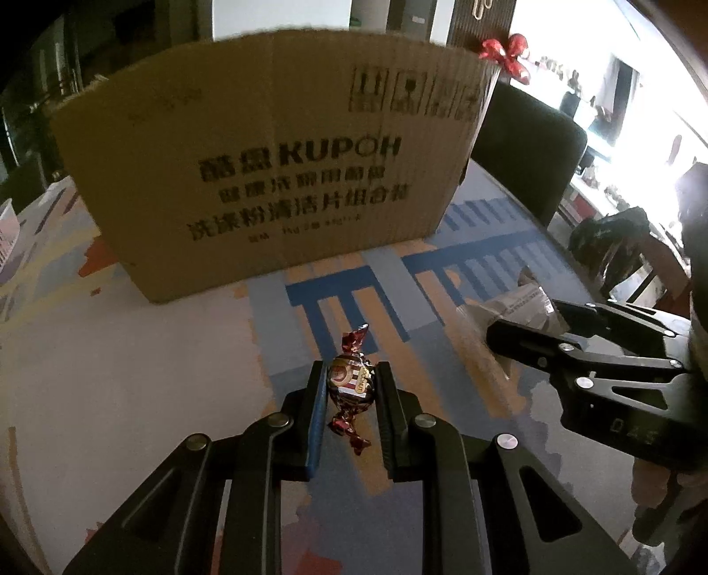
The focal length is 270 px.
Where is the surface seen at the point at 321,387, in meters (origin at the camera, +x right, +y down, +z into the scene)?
(-0.011, 0.032, 0.097)

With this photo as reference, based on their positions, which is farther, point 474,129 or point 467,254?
point 467,254

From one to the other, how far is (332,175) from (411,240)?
10.3 cm

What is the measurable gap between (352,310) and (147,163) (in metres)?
0.14

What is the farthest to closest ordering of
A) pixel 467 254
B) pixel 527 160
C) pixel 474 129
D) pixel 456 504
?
pixel 527 160 > pixel 467 254 > pixel 474 129 > pixel 456 504

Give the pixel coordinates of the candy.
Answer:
(351,386)

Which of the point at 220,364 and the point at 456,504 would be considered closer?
the point at 456,504

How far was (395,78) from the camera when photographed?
94 millimetres

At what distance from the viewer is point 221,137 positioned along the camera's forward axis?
92 mm

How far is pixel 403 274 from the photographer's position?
0.642 feet

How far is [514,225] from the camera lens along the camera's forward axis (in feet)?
0.83

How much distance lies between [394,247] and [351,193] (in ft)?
0.23

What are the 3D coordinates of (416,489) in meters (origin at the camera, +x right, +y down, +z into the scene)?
(0.035, 0.100, 0.117)

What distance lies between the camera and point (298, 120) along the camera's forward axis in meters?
0.10

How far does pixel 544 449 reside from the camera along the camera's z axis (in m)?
0.13

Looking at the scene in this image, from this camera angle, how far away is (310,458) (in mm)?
66

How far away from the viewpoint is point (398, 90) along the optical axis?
0.10 metres

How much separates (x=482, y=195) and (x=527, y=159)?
0.40 m
